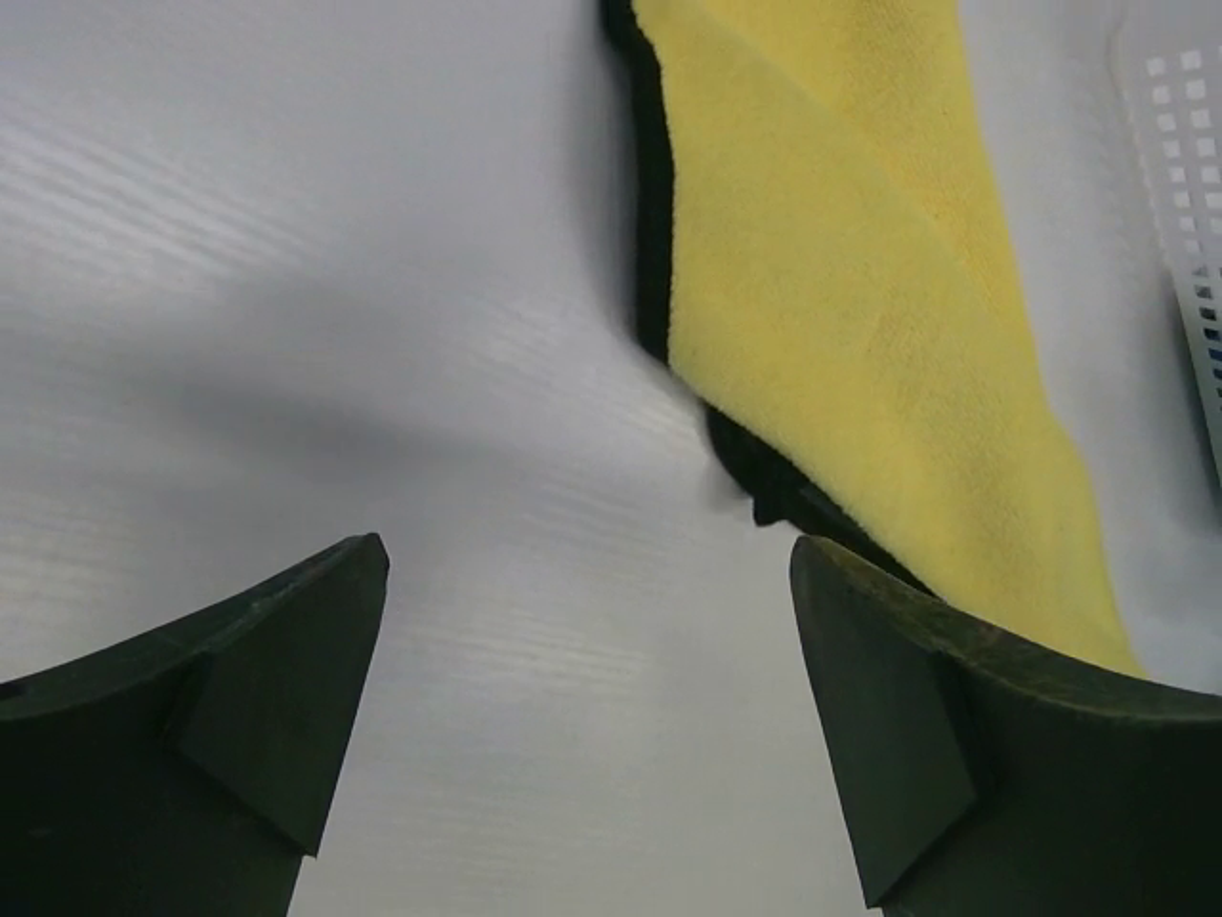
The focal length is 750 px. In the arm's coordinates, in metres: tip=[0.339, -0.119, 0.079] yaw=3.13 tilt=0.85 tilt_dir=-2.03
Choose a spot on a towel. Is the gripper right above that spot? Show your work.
Towel: pixel (829, 291)
Going straight down, the gripper lands at: (491, 485)
Offset right in the picture ≈ 0.098 m
Offset up in the picture ≈ 0.054 m
Picture right, in the arm's axes = (cos(yaw), sin(yaw)) = (cos(3.13), sin(3.13)) = (-1.000, 0.012)
Picture up, in the arm's axes = (-sin(yaw), cos(yaw)) = (-0.012, -1.000)
Move = offset right × picture right + offset up × picture up = 0.098 × (-1.000, 0.012) + 0.054 × (-0.012, -1.000) = (-0.099, -0.053) m
New position = tip + move = (0.339, -0.119) + (-0.099, -0.053) = (0.240, -0.172) m
Length of the move = √((-0.099)² + (-0.053)²) = 0.112 m
Lined up (within 0.02 m)? 0.112 ≥ 0.02, so no
